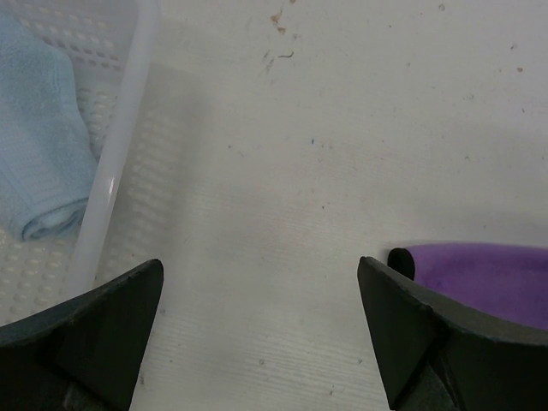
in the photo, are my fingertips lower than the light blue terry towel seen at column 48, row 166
Yes.
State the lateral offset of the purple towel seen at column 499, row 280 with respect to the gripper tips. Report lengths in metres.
Should be 0.22 m right.
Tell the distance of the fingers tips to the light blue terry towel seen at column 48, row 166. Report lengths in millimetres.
My estimate: 165 mm.
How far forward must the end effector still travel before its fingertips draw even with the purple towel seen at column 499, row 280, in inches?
Approx. 3 in.
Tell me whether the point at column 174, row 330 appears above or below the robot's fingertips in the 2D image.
The point at column 174, row 330 appears below the robot's fingertips in the 2D image.
